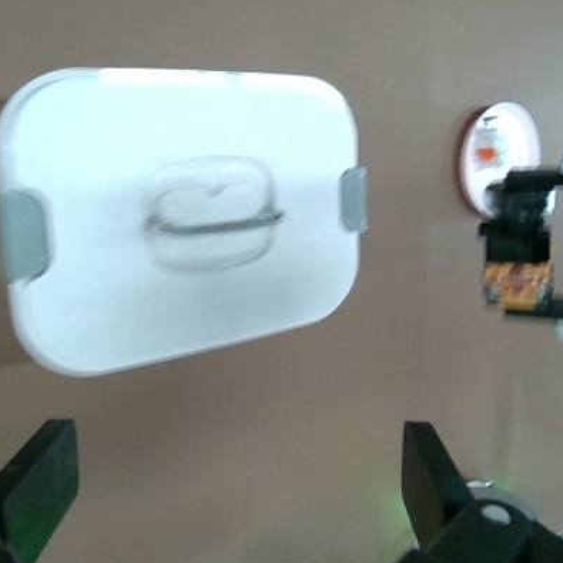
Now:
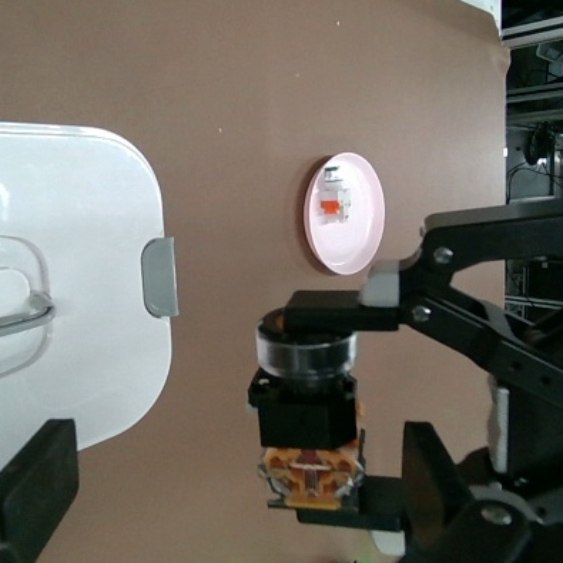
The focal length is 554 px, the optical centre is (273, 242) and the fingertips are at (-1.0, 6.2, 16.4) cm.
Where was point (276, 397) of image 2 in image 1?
[499, 229]
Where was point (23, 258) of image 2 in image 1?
[260, 176]
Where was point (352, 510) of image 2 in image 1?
[543, 310]
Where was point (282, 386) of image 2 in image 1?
[503, 222]
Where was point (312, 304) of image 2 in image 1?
[525, 171]
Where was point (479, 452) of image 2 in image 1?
out of view
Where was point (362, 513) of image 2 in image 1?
[550, 311]
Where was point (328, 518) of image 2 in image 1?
[527, 315]
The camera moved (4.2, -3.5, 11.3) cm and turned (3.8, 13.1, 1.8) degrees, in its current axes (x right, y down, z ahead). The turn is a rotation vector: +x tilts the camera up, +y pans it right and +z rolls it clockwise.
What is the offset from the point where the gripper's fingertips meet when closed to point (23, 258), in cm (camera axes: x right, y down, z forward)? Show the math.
Same point in image 1: (260, 176)
Lens distortion: small
With the camera's turn undone = (260, 176) rotated by (-3.8, -13.1, -1.8) degrees = (129, 214)
Shift in x = 129 - 23 = 106 px
Pixels from centre = 129 - 273 = -144 px
Depth = (focal length * move right - pixels from centre * move ahead) / shift = (554 * 4.2 - (-144) * 11.3) / 106 = (2326.8 - (-1627.2)) / 106 = 3954 / 106 = 37.3 cm
Right of the camera = (x - centre x) * depth / focal length = (23 - 273) * 37.3 / 554 = -16.8 cm
Down from the camera = (y - centre y) * depth / focal length = (258 - 242) * 37.3 / 554 = 1.1 cm
Offset = (right, down, depth) - fingertips = (-16.8, 1.1, 37.3) - (-1.0, 6.2, 16.4) = (-15.8, -5.1, 20.9) cm
If I closed now, would that point be between the fingertips? no
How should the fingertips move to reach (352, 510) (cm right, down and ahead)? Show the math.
Same point in image 1: (543, 310)
Lens distortion: small
With the camera's turn undone = (543, 310) rotated by (-3.8, -13.1, -1.8) degrees = (404, 335)
Shift in y = 335 - 510 = -175 px
Pixels from centre = 335 - 242 = 93 px
Depth = (focal length * move down - pixels from centre * move ahead) / shift = (554 * (-3.5) - 93 * 11.3) / (-175) = (-1939 - 1050.9) / (-175) = -2989.9 / (-175) = 17.1 cm
Right of the camera = (x - centre x) * depth / focal length = (352 - 273) * 17.1 / 554 = 2.4 cm
Down from the camera = (y - centre y) * depth / focal length = (510 - 242) * 17.1 / 554 = 8.3 cm
Offset = (right, down, depth) - fingertips = (2.4, 8.3, 17.1) - (-1.0, 6.2, 16.4) = (3.4, 2.1, 0.7) cm
If I closed now, would that point be between the fingertips? no
